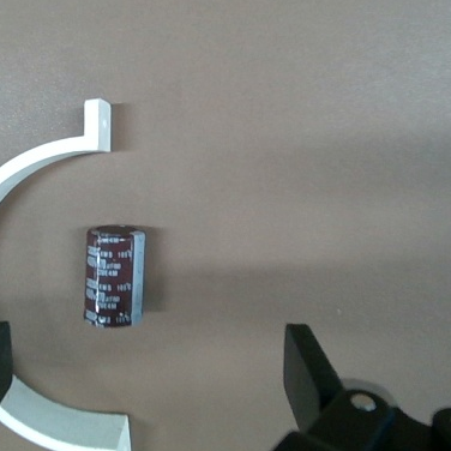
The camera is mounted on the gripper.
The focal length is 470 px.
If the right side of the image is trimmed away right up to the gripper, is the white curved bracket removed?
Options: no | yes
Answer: no
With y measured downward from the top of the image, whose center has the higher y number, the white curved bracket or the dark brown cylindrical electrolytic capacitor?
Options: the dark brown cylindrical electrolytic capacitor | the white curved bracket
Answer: the white curved bracket
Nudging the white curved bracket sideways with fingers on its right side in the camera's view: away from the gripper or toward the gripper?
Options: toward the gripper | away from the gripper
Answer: away from the gripper
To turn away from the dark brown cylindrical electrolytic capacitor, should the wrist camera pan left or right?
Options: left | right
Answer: right
